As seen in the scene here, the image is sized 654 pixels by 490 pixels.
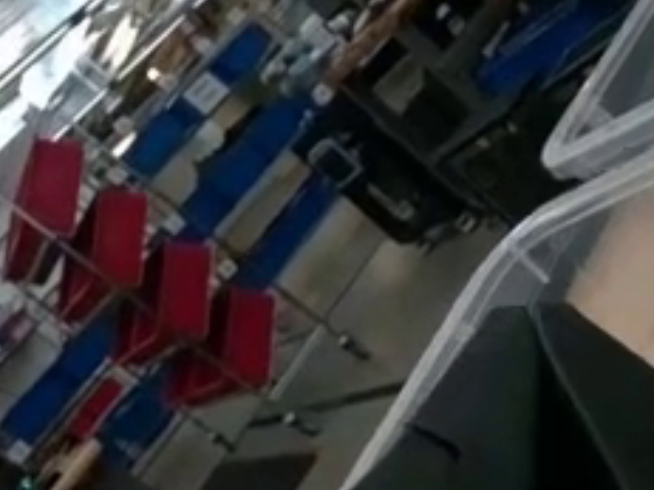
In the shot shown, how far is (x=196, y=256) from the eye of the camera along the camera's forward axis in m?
3.756

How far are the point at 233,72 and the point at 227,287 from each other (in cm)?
112.5

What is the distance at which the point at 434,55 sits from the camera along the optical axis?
3482mm

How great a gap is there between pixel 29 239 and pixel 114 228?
30.6 centimetres

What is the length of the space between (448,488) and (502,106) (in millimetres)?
2984

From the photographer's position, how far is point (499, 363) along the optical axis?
8.7 cm

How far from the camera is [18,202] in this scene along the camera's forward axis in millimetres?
3501

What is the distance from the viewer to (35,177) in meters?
3.547

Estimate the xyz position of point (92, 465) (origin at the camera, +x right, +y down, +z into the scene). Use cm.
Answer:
(-60.3, 57.4, 253.2)

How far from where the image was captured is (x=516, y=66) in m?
3.256

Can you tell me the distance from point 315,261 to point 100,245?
4.085 ft

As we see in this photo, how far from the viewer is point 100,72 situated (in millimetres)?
4983

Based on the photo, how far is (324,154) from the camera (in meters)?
4.086

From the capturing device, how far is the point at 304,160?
13.875 ft

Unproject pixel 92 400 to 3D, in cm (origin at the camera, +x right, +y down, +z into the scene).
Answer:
(-93.7, 62.6, 391.9)

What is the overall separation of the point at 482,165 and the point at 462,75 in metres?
0.525

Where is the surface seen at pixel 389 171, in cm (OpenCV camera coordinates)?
(28.3, -32.6, 402.5)
